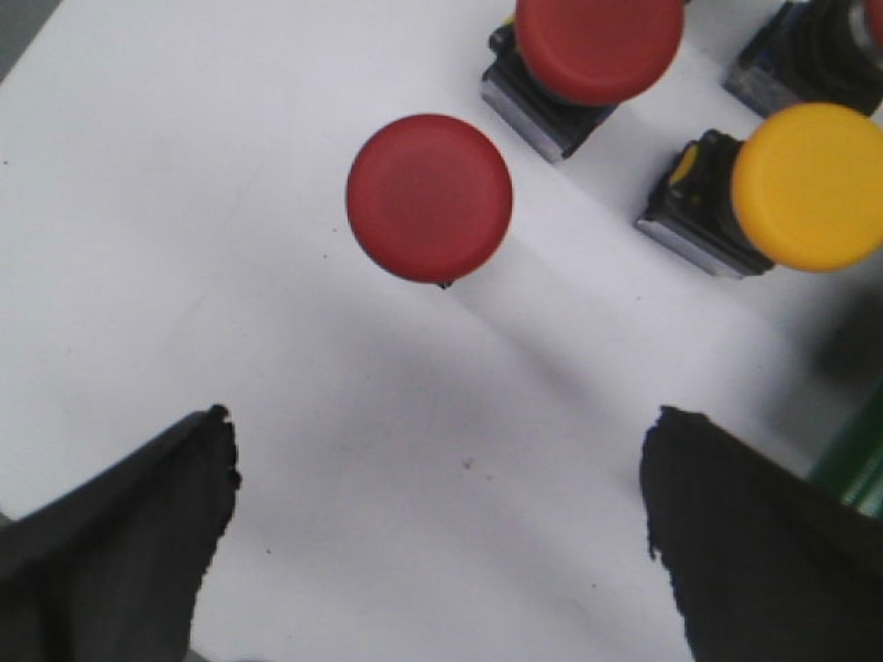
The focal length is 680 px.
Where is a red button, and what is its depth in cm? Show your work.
Position in the image: (431, 185)
Edges: (370, 139), (488, 257)
Size in pixels = √((488 - 370)² + (257 - 139)²) = 167 px
Actual size ≈ 3.8 cm
Depth = focal length × actual size / size in pixels = 680 × 3.8 / 167 = 15.5 cm
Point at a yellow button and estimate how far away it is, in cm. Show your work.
Position in the image: (807, 173)
Edges: (807, 104), (807, 269)
Size in pixels = 269 - 104 = 165 px
Actual size ≈ 3.8 cm
Depth = focal length × actual size / size in pixels = 680 × 3.8 / 165 = 15.7 cm
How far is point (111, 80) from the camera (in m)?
0.227
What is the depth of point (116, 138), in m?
0.228
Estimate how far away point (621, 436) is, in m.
0.236
